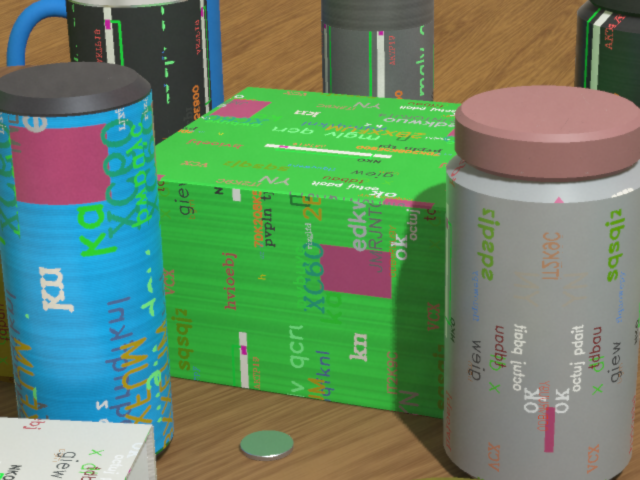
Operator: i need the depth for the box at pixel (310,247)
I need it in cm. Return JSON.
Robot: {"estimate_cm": 52.0}
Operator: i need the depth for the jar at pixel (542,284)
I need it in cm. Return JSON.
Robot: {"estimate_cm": 44.0}
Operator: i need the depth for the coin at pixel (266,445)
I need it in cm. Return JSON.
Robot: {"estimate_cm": 50.7}
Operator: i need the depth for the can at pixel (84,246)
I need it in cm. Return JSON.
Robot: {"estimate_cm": 45.7}
